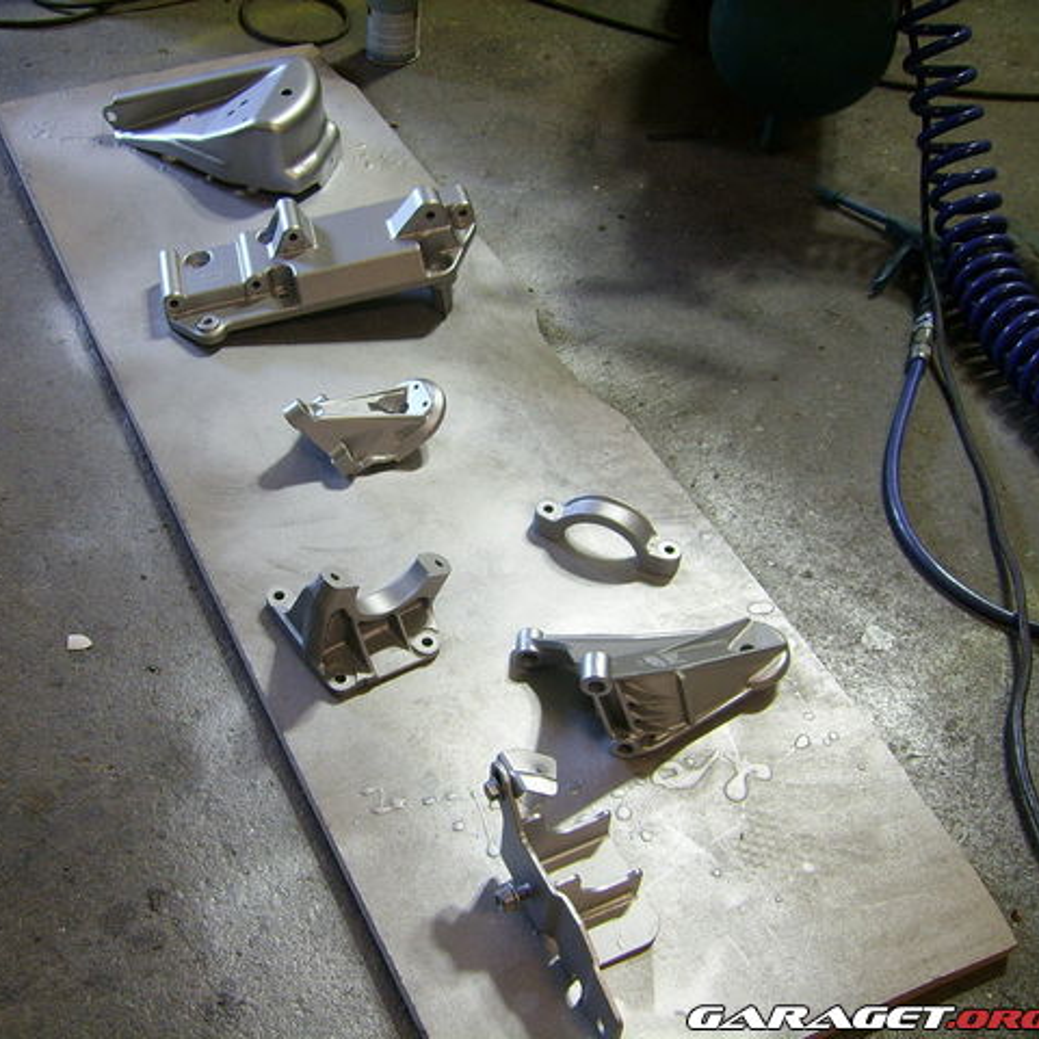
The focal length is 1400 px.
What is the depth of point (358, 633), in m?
1.058
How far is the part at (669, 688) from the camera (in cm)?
104.7
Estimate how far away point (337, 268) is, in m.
1.333
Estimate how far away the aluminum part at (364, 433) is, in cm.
123.5
